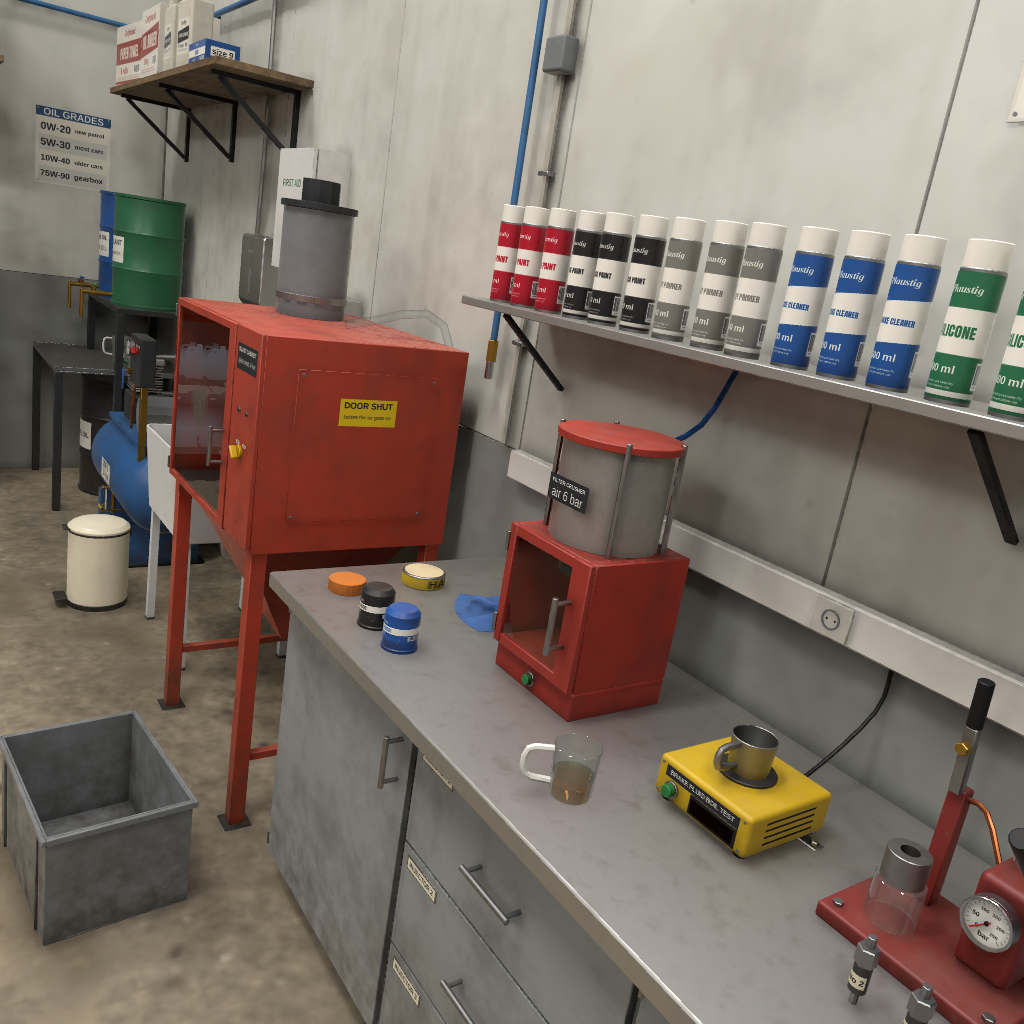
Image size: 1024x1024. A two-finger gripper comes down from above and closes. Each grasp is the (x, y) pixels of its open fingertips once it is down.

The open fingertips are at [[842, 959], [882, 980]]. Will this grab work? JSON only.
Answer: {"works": false, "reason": "misses"}

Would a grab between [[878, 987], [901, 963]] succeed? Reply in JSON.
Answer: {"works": false, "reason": "misses"}

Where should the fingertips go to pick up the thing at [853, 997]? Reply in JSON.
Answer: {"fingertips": [[846, 948], [885, 968]]}

